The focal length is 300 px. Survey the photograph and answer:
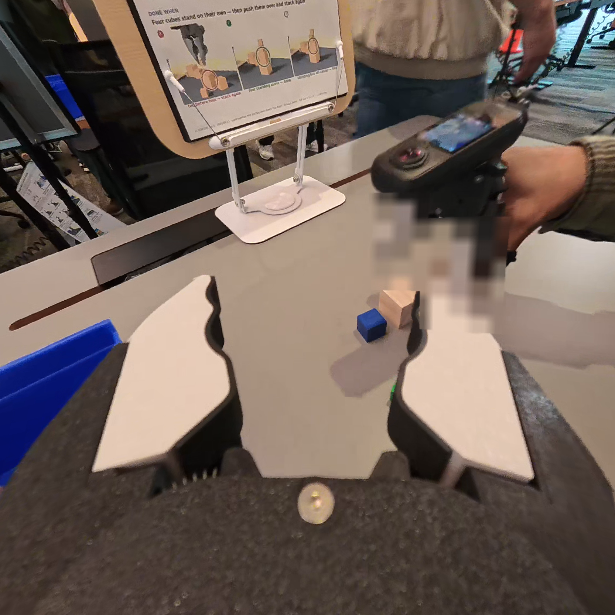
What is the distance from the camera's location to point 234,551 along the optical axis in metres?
0.046

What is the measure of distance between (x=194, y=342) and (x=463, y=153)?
0.205 metres

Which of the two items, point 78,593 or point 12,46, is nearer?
point 78,593

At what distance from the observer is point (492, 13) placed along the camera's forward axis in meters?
0.660

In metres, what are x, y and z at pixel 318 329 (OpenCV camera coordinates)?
(0.015, 0.026, 0.371)

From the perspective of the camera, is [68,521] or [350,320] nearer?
[68,521]

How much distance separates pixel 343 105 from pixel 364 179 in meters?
0.158

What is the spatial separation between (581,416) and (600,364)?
0.239 ft

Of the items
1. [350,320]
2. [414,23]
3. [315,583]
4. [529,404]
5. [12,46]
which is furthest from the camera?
[12,46]

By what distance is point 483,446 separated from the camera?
2.44 inches

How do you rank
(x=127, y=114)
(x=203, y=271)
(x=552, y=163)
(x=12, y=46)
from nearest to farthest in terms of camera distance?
(x=552, y=163)
(x=203, y=271)
(x=12, y=46)
(x=127, y=114)

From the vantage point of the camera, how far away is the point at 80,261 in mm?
532

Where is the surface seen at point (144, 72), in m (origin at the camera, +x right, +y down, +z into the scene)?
(-0.188, -0.275, 0.348)

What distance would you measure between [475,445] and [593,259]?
50.1 cm

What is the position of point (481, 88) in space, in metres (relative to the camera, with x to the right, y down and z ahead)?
(0.508, -0.635, 0.820)

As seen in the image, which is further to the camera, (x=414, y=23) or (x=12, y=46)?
(x=12, y=46)

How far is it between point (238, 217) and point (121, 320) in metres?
0.268

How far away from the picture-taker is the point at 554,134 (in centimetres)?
234.0

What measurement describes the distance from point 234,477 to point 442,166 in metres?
0.208

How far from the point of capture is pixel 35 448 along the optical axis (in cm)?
6.3

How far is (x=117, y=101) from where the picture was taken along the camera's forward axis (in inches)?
38.12

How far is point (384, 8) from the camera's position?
683 millimetres

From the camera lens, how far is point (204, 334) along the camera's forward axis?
9.1 cm
